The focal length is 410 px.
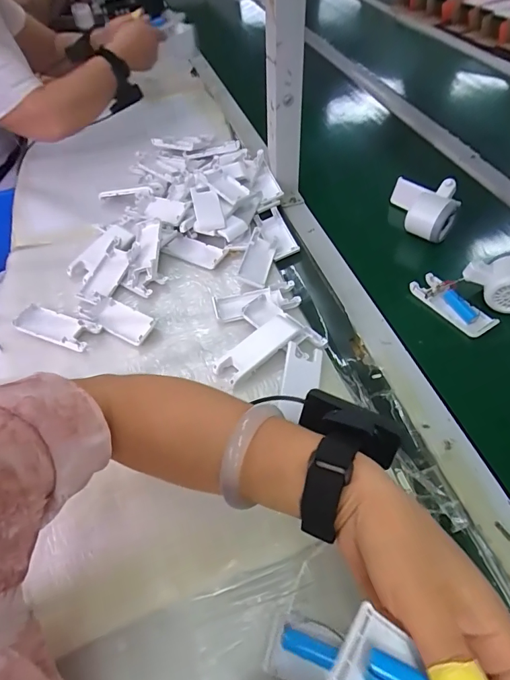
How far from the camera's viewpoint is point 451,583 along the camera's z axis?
19.6cm

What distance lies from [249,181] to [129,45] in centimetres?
40.9

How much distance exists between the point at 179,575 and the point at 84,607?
0.073 metres

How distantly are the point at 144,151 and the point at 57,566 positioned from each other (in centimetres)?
66.8

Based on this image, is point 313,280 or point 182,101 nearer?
point 313,280

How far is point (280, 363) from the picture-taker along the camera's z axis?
440mm

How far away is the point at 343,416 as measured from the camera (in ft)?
0.916

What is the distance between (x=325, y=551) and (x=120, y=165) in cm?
68.7

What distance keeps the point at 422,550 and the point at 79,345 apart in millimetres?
402

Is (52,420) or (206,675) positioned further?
(206,675)

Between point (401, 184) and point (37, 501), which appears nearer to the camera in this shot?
point (37, 501)

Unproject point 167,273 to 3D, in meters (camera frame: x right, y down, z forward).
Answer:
(-0.119, -0.091, 0.559)

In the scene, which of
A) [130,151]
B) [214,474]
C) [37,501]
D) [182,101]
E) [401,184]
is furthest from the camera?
[182,101]

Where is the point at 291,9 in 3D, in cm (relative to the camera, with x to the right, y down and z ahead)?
(4.4, -39.3, 48.9)

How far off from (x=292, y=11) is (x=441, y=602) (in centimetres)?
60.0

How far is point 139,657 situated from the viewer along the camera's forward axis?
0.979 feet

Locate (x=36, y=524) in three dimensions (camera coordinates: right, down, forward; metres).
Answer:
(-0.121, 0.102, 0.228)

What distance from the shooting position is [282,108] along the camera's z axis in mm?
583

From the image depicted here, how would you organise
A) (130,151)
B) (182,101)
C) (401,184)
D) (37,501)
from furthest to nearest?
(182,101) > (130,151) > (401,184) > (37,501)

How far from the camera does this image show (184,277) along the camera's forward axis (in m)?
0.549

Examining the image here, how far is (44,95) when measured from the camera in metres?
0.708

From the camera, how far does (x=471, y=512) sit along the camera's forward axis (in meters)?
0.355

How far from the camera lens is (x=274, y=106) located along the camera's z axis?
58.3 cm
